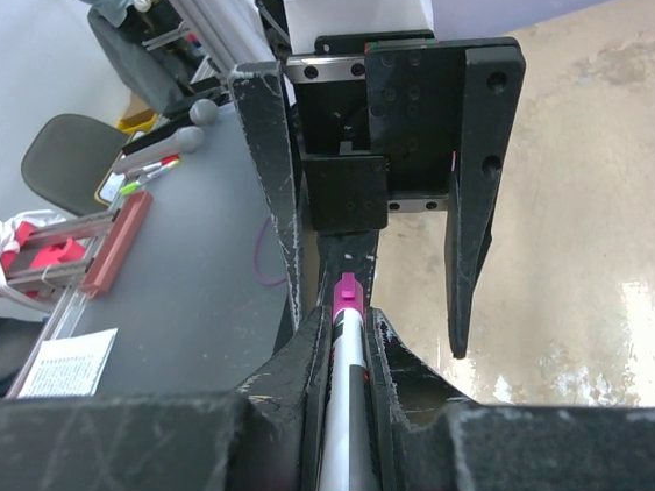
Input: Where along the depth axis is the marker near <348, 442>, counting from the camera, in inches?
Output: 3.3 inches
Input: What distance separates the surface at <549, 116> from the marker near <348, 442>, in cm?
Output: 56.8 centimetres
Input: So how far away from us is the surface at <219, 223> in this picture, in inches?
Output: 28.6 inches
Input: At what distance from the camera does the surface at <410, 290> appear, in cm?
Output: 49.8 centimetres
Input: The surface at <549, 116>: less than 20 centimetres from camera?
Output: No
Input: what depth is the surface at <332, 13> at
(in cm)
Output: 18.3 centimetres
